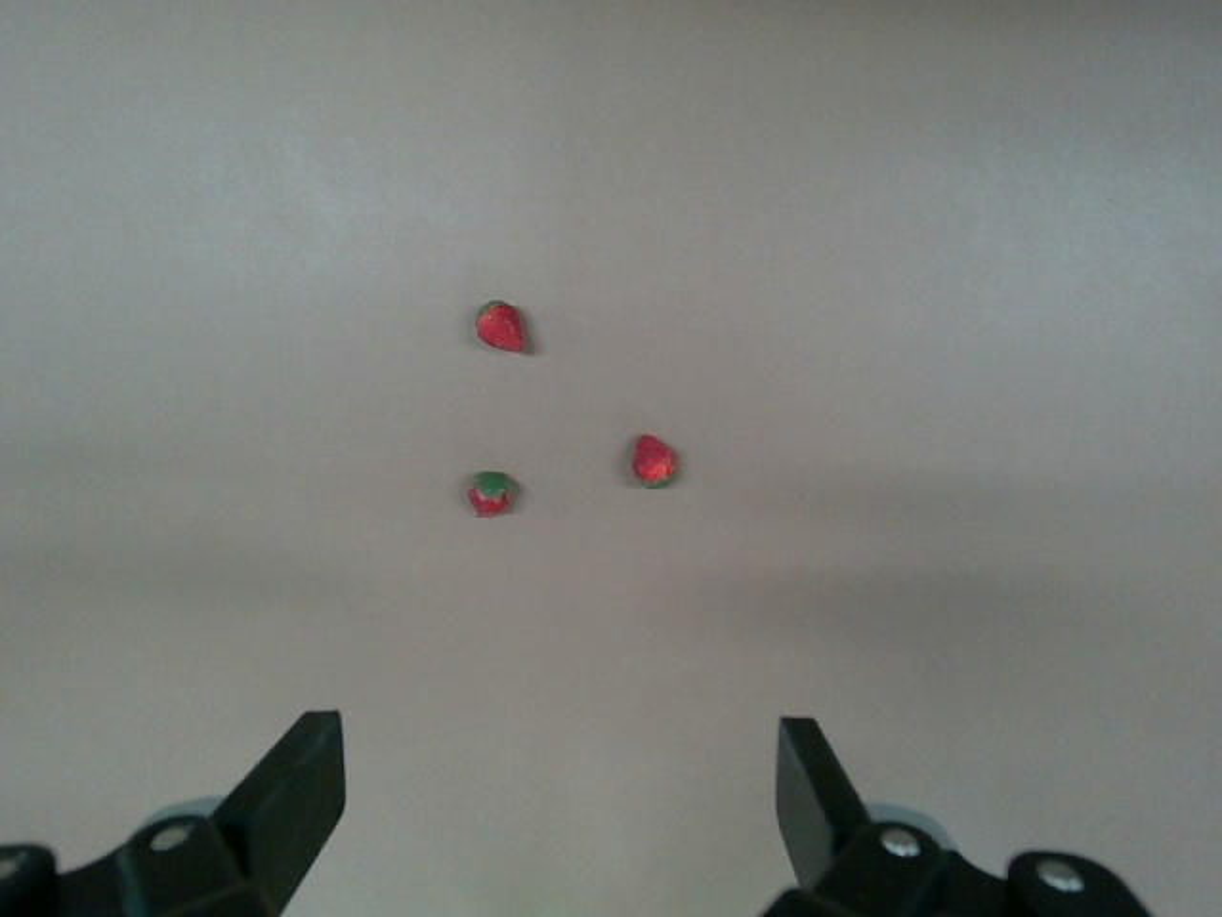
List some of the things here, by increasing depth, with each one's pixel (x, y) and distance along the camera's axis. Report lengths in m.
- red strawberry: [499, 325], 0.513 m
- red strawberry: [653, 463], 0.533 m
- red strawberry: [489, 493], 0.547 m

